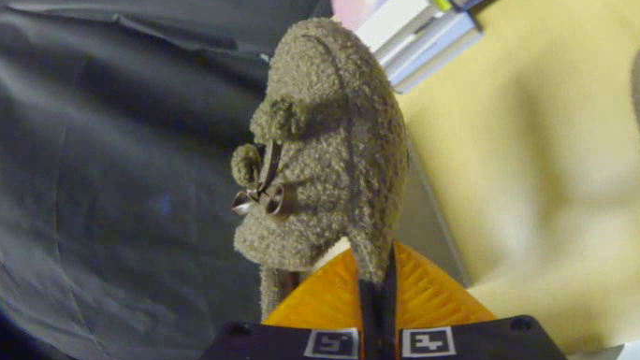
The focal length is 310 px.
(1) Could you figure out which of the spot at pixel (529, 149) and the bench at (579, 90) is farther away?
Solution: The spot at pixel (529, 149).
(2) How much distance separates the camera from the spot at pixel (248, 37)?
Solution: About 82.8 cm.
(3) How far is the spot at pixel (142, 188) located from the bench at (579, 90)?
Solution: About 84.7 cm.
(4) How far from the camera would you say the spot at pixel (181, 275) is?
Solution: About 67.6 cm.
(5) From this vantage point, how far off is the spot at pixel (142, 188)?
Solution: About 67.0 cm.
